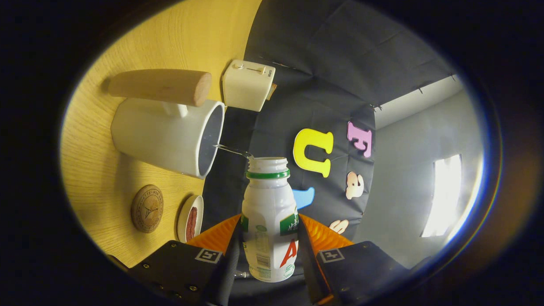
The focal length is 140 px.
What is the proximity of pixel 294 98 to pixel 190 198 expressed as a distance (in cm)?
77.6

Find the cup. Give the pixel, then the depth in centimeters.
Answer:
[163, 138], 6.9 centimeters

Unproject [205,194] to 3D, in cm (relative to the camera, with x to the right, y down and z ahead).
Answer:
(-34.2, 24.3, 65.7)

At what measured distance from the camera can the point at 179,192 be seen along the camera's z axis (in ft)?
0.78

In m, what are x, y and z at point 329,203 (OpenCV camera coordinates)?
(0.357, 0.354, 0.789)

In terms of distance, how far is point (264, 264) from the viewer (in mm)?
101

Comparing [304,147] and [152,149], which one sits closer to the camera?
[152,149]

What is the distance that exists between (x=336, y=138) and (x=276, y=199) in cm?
84.3

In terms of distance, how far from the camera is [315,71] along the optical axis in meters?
0.70

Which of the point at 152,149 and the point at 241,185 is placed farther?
the point at 241,185

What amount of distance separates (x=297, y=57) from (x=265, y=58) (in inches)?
6.96

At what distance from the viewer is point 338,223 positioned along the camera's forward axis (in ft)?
2.56

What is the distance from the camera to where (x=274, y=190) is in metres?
0.11

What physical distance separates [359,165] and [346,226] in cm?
51.7

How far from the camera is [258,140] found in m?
0.73

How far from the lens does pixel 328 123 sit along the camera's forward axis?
2.726 ft

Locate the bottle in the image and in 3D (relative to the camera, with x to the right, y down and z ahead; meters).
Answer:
[268,215], at (-0.002, 0.055, 0.102)

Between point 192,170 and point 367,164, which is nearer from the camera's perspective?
point 192,170

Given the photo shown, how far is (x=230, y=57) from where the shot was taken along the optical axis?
0.33 m
